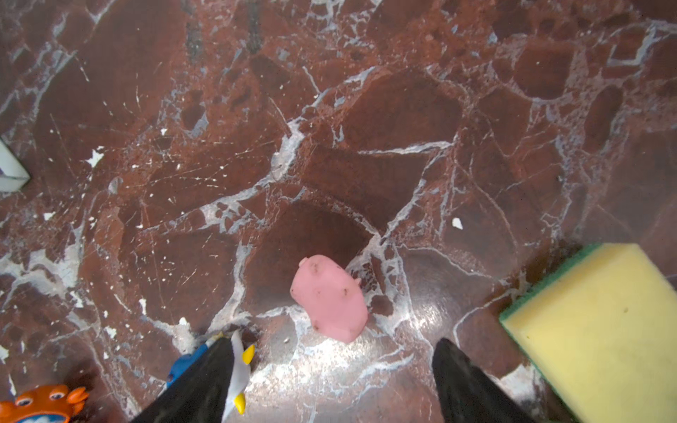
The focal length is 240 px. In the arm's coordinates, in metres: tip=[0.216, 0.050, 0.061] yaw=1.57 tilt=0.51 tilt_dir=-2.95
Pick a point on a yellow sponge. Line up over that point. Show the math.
Yellow sponge: at (600, 322)
Going straight down, the gripper lands at: (333, 321)
Offset right in the picture ≈ 0.134 m
Offset up in the picture ≈ -0.001 m
Picture right, in the arm's axes = (cos(yaw), sin(yaw)) = (cos(1.57), sin(1.57)) = (0.001, 1.000)
Picture up, in the arm's axes = (-sin(yaw), cos(yaw)) = (-1.000, 0.001)
Move = offset right × picture right + offset up × picture up = 0.134 × (0.001, 1.000) + (-0.001) × (-1.000, 0.001) = (0.001, 0.134) m
New position = tip + move = (0.216, 0.050) + (0.001, 0.134) = (0.217, 0.184) m
Distance to move = √(0.001² + 0.134²) = 0.134 m
Already lined up (within 0.02 m)? 0.134 ≥ 0.02, so no
